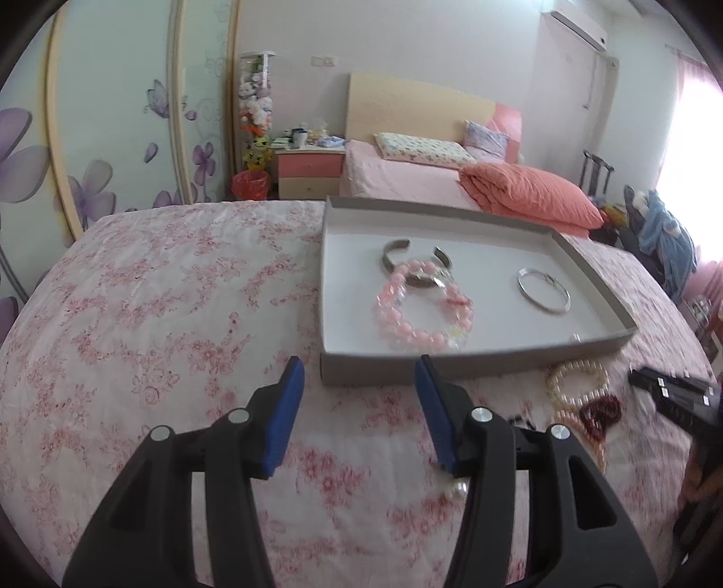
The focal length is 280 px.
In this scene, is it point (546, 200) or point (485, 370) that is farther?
point (546, 200)

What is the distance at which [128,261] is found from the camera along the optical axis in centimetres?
23.5

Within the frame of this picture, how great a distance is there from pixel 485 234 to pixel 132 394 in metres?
0.403

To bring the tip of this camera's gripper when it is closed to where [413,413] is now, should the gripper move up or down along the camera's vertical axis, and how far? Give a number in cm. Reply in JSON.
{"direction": "down", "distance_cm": 3.8}

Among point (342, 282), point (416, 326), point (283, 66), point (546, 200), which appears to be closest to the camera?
point (416, 326)

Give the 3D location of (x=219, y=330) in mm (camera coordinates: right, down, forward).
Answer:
(-105, 26, 187)

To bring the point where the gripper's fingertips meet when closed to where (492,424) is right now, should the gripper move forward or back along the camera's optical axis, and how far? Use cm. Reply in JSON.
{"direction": "back", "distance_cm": 6.3}

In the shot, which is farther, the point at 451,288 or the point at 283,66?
the point at 283,66

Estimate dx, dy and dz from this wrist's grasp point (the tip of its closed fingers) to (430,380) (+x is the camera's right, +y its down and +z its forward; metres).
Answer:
(0.026, -0.004, -0.035)

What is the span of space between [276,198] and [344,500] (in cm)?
204.8

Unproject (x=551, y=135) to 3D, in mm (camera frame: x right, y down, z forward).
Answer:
(1889, -1574, 1917)

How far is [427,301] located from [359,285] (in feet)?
0.197

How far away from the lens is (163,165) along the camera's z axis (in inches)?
38.28

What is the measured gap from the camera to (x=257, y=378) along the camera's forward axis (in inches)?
6.44

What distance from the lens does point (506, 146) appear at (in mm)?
1867

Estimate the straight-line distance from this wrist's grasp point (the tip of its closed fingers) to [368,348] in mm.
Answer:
61

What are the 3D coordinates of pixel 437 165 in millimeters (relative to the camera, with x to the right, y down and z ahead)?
(503, -847, 1631)

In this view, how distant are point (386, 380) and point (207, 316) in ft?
0.474

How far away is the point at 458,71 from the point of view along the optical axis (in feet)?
5.151

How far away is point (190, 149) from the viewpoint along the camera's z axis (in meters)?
1.170

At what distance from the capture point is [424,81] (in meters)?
1.638

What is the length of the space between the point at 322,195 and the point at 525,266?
178.0 centimetres

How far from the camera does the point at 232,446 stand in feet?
0.197

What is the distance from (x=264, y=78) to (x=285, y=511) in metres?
2.129

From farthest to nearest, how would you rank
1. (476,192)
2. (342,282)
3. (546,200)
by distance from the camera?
(476,192) → (546,200) → (342,282)

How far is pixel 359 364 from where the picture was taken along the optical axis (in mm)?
149

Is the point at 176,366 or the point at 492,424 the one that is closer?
the point at 492,424
